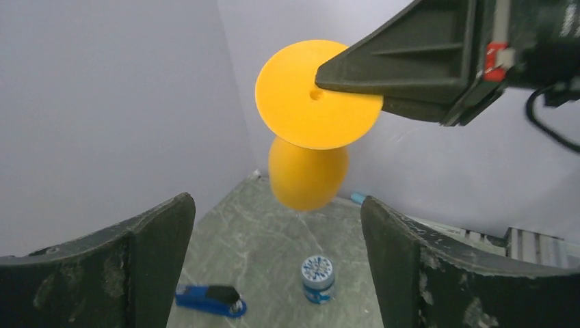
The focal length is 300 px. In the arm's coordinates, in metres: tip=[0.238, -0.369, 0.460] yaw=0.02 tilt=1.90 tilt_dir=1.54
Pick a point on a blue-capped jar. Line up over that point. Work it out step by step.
Blue-capped jar: pixel (317, 270)
Going straight down, the gripper lands: below the picture
Error right in the picture ≈ 0.007 m
Error up in the picture ≈ 0.247 m
Picture right, in the arm's axes = (cos(yaw), sin(yaw)) = (cos(0.02), sin(0.02)) = (1.000, 0.020)
Picture up, in the arm's axes = (-sin(yaw), cos(yaw)) = (-0.020, 1.000)
Move = error right × picture right + error up × picture up = 0.007 × (1.000, 0.020) + 0.247 × (-0.020, 1.000) = (0.002, 0.247) m
Goal = tip + move = (0.238, -0.369) + (0.002, 0.247) = (0.240, -0.122) m
Length of the move = √(0.002² + 0.247²) = 0.247 m
Lined up before the move (within 0.02 m)? 0.247 ≥ 0.02, so no
